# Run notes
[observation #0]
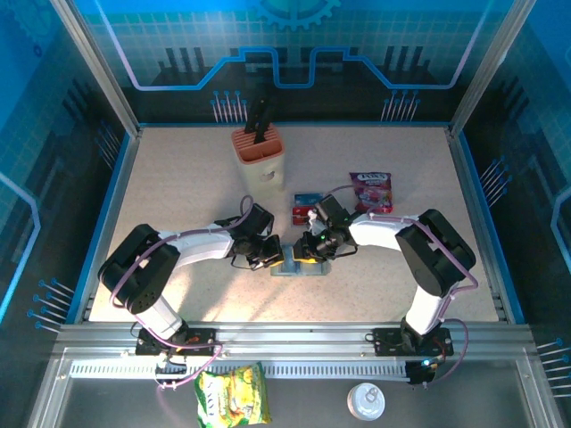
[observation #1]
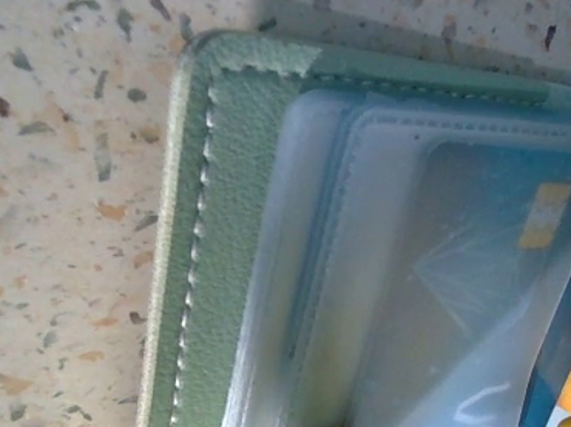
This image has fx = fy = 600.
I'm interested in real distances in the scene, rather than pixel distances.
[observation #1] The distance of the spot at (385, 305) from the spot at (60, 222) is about 2in.
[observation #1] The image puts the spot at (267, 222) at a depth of 3in.
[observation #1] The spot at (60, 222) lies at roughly 3in from the camera.
